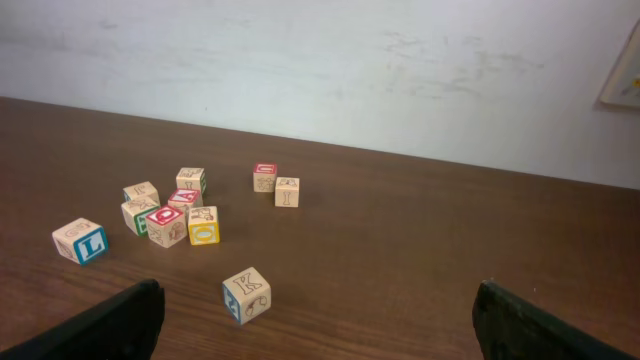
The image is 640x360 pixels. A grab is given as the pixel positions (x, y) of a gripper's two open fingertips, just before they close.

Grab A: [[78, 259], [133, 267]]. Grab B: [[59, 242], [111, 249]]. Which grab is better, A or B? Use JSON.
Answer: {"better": "B", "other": "finger_hits_object"}

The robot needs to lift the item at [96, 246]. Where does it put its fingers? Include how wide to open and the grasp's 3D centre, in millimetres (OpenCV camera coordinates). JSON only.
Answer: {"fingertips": [[37, 262], [123, 237]], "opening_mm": 74, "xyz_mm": [-241, 73, 332]}

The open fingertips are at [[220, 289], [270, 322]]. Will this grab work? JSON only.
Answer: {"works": true}

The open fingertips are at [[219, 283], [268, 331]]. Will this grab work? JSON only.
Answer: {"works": true}

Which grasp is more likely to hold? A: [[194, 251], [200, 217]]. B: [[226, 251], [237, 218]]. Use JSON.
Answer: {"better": "A", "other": "slips"}

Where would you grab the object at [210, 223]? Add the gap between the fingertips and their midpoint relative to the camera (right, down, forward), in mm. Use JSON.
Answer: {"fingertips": [[205, 250], [219, 217]], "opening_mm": 59, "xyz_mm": [-119, 62, 372]}

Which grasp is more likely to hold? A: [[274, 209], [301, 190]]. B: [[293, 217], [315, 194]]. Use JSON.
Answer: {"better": "A", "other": "slips"}

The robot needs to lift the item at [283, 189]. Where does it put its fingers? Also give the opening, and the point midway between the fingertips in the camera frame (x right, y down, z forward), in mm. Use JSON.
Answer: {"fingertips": [[268, 198], [305, 198]], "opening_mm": 51, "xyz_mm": [-41, 27, 447]}

